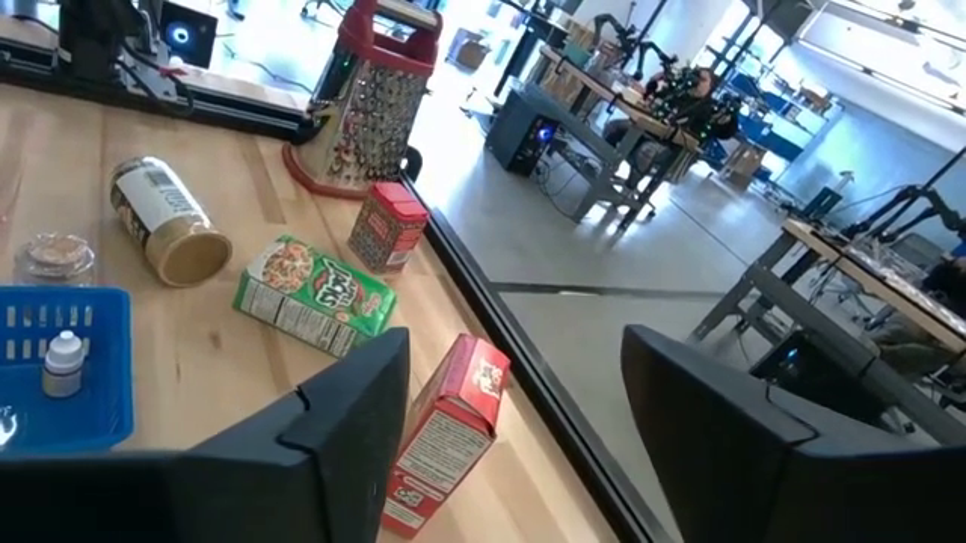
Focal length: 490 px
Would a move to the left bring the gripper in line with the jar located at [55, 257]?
yes
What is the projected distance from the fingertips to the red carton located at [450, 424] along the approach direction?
14 centimetres or so.
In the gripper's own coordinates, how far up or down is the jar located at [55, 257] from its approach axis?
You'd move 5 centimetres down.
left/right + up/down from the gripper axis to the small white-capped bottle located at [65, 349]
You'd move 25 centimetres left and 9 centimetres down.
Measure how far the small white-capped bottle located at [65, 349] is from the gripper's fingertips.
Roughly 31 centimetres.
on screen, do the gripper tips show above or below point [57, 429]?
The gripper tips appear above point [57, 429] in the image.
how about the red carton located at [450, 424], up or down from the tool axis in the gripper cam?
Down from the camera's view.
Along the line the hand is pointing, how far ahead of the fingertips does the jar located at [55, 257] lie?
Looks like 20 centimetres.
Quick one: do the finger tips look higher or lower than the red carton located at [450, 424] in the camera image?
The finger tips are higher in the camera image.
